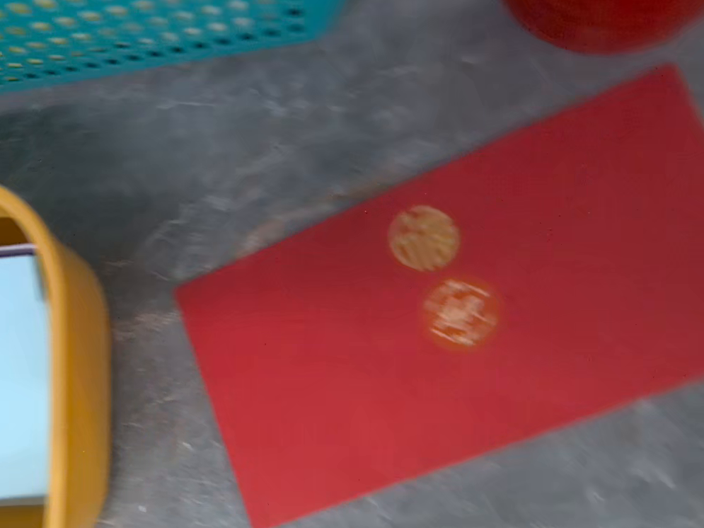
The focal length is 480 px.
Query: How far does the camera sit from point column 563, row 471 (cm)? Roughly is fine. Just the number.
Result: 21
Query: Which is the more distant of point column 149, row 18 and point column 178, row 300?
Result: point column 178, row 300
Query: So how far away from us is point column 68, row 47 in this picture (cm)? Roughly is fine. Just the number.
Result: 19
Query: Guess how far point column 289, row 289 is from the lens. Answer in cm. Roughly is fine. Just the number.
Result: 22
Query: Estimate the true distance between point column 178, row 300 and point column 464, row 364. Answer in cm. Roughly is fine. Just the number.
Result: 13
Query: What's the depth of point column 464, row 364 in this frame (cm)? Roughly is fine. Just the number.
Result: 21
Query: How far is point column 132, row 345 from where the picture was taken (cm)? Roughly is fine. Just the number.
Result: 21
